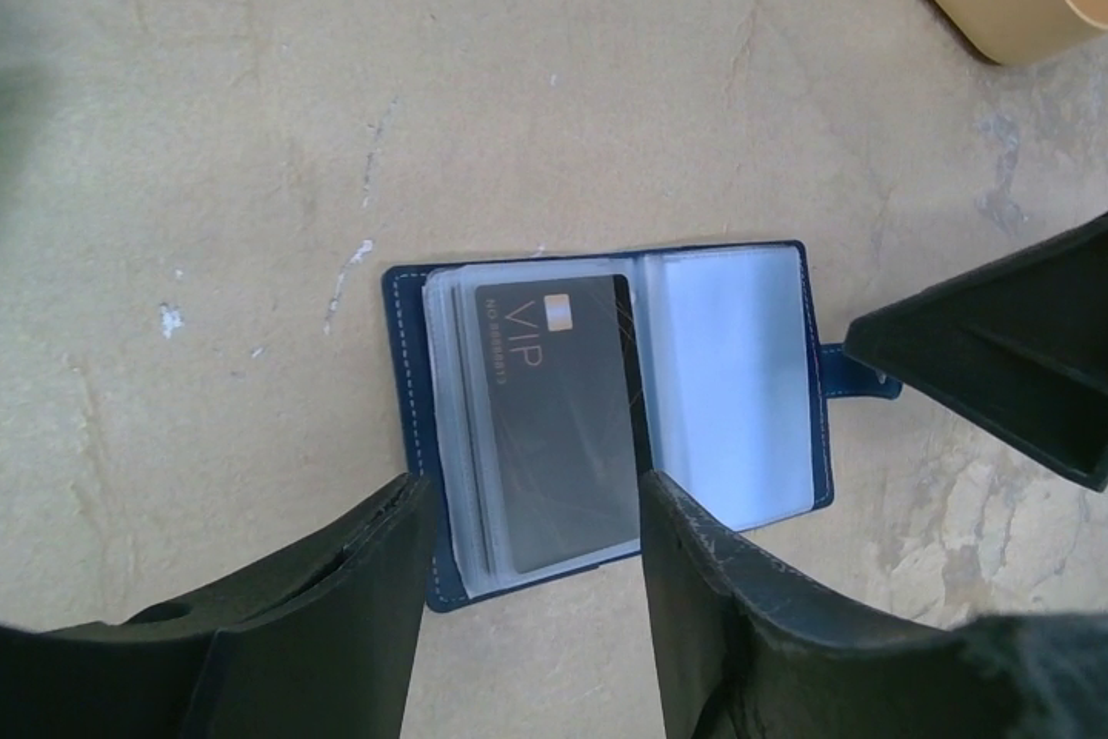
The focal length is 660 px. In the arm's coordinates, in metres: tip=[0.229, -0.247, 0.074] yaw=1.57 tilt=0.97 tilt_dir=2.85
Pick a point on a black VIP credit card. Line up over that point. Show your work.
Black VIP credit card: pixel (571, 434)
Where the gripper would land: (480, 473)
Error right in the image ≈ 0.029 m
Error up in the image ≈ 0.012 m
Image right, in the arm's axes = (cos(yaw), sin(yaw)) = (cos(1.57), sin(1.57)) = (0.001, 1.000)
Image up, in the arm's axes = (-sin(yaw), cos(yaw)) = (-1.000, 0.001)
Move = error right * image right + error up * image up = 0.029 * (0.001, 1.000) + 0.012 * (-1.000, 0.001) = (-0.012, 0.029) m
Target = tip + move = (0.229, -0.247) + (-0.012, 0.029) = (0.217, -0.218) m
Length of the move = sqrt((-0.012)^2 + 0.029^2) = 0.031 m
Lined up already (within 0.02 m)? 0.031 >= 0.02, so no
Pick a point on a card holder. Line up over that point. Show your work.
Card holder: pixel (599, 368)
Where the gripper would land: (480, 473)
Error right in the image ≈ 0.039 m
Error up in the image ≈ 0.032 m
Image right, in the arm's axes = (cos(yaw), sin(yaw)) = (cos(1.57), sin(1.57)) = (0.001, 1.000)
Image up, in the arm's axes = (-sin(yaw), cos(yaw)) = (-1.000, 0.001)
Move = error right * image right + error up * image up = 0.039 * (0.001, 1.000) + 0.032 * (-1.000, 0.001) = (-0.032, 0.039) m
Target = tip + move = (0.229, -0.247) + (-0.032, 0.039) = (0.197, -0.208) m
Length of the move = sqrt((-0.032)^2 + 0.039^2) = 0.050 m
Lined up already (within 0.02 m)? 0.050 >= 0.02, so no
